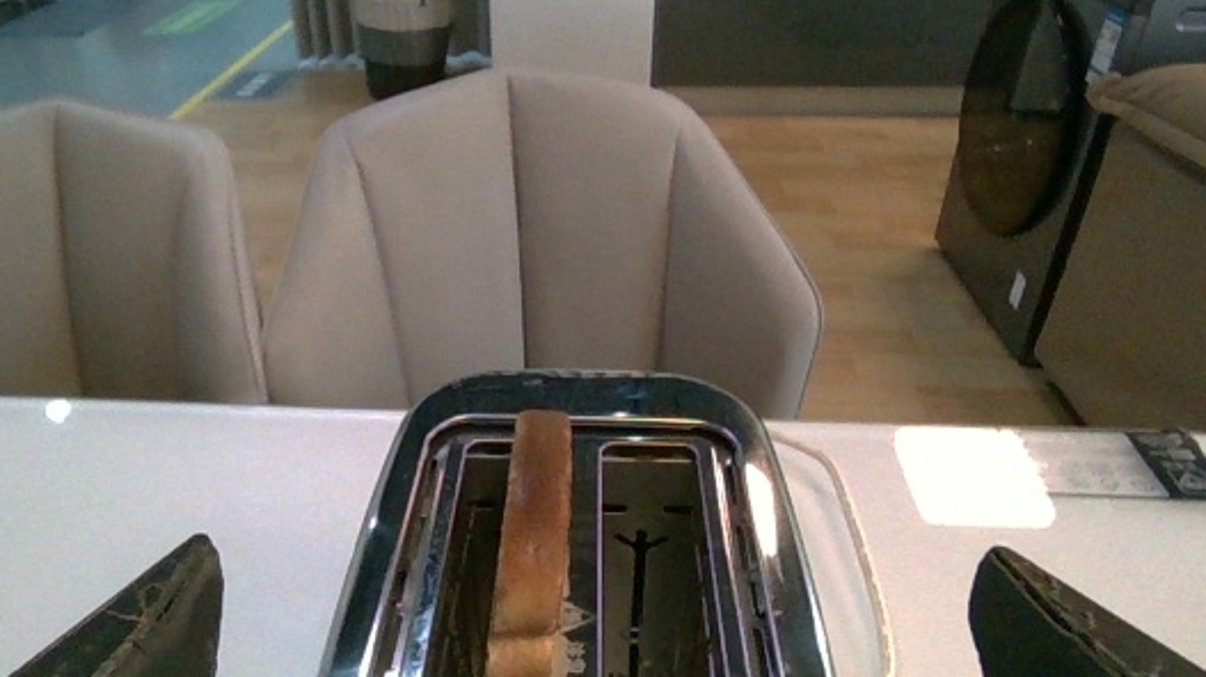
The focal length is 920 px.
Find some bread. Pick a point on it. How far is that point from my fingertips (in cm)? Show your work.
Where the fingertips would meet: at (591, 574), depth ≈ 10.0 cm
Bread: at (532, 575), depth ≈ 25.5 cm
Ahead = object depth - fingertip depth = 25.5 - 10.0 = 15.5 cm
Right of the fingertips ≈ -0.4 cm
Down from the fingertips ≈ 3.5 cm
Total distance = √(ahead² + right² + down²) = √(15.5² + (-0.4)² + 3.5²) = 15.9 cm
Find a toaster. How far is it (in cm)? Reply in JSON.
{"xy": [699, 600], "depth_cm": 31.9}
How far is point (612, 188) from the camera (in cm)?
86.0
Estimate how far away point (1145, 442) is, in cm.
65.4
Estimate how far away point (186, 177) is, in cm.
78.8
